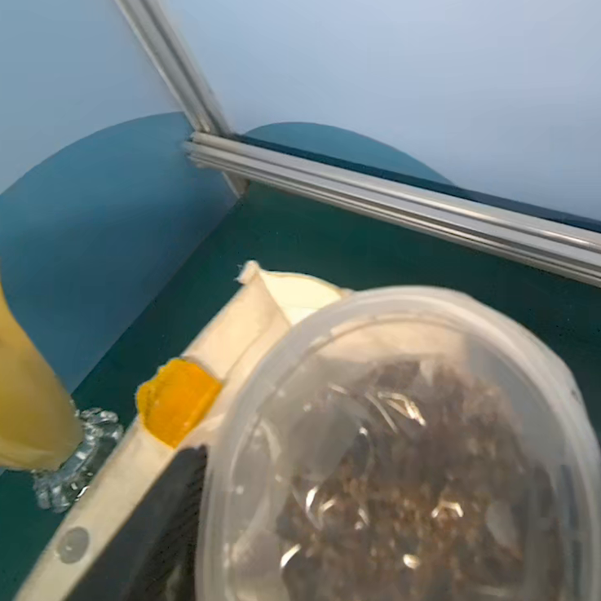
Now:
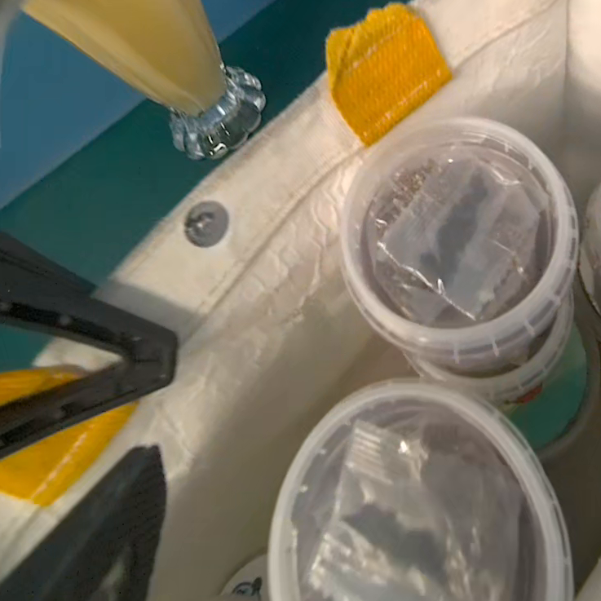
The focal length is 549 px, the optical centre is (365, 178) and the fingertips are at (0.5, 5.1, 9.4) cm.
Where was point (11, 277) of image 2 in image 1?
out of view
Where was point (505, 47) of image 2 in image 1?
[252, 353]
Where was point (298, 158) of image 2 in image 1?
[132, 475]
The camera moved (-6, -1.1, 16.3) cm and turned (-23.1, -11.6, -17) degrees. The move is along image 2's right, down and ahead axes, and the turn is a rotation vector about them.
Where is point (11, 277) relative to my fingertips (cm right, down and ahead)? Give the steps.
Match in image 1: out of view, so can't triangulate
Estimated depth: about 13.9 cm
Right of the camera = (x - centre x) * depth / focal length = (11 - 365) * 13.9 / 549 = -9.0 cm
Down from the camera = (y - centre y) * depth / focal length = (277 - 178) * 13.9 / 549 = 2.5 cm
From the fingertips = (right, down, depth) - fingertips = (-9.0, 2.5, 13.9) - (0.5, 5.1, 9.4) = (-9.5, -2.6, 4.5) cm
Is that point where the fingertips would close? no
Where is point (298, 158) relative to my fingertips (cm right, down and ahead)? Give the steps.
Match in image 1: (132, 475)
Lens distortion: small
With the camera's turn undone = (132, 475) rotated by (23.1, 11.6, 17) degrees = (236, 170)
Disparity in x = 236 - 298 = -62 px
Pixels from centre = 236 - 365 = -129 px
Depth = (focal length * move right - pixels from centre * move ahead) / disparity = (549 * (-6) - (-129) * 16.3) / (-62) = (-3294 - (-2102.7)) / (-62) = -1191.3 / (-62) = 19.2 cm
Right of the camera = (x - centre x) * depth / focal length = (298 - 365) * 19.2 / 549 = -2.3 cm
Down from the camera = (y - centre y) * depth / focal length = (158 - 178) * 19.2 / 549 = -0.7 cm
From the fingertips = (right, down, depth) - fingertips = (-2.3, -0.7, 19.2) - (0.5, 5.1, 9.4) = (-2.8, -5.8, 9.8) cm
Is that point where the fingertips would close? no
